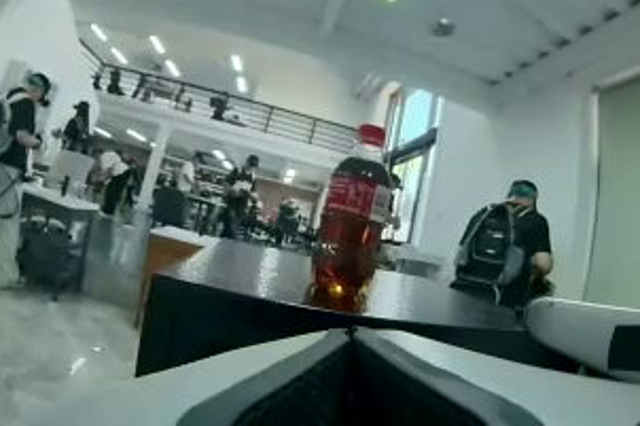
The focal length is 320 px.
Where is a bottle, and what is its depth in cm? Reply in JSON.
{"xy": [354, 219], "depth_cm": 26.9}
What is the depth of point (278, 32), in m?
2.738
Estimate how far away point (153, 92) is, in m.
3.798
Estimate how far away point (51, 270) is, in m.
2.164
